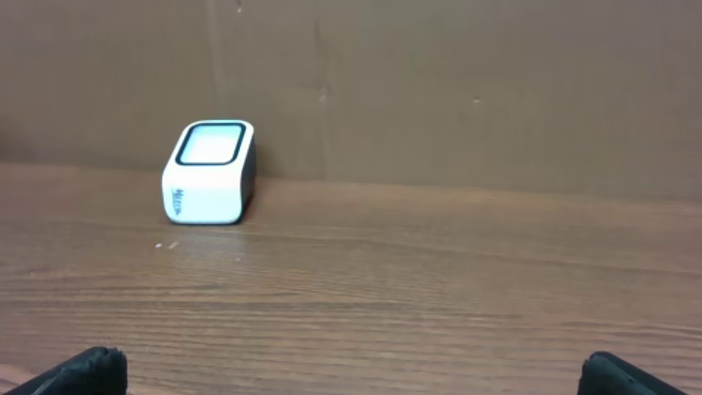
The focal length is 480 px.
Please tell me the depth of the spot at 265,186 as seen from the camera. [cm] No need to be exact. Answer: 63 cm
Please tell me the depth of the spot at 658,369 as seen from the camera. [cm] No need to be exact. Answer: 33 cm
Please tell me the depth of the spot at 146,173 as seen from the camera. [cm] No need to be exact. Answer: 69 cm
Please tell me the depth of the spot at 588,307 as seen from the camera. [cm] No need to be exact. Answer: 39 cm
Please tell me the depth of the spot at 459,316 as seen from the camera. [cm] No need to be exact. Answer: 39 cm
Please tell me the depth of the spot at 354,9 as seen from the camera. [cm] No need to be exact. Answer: 55 cm
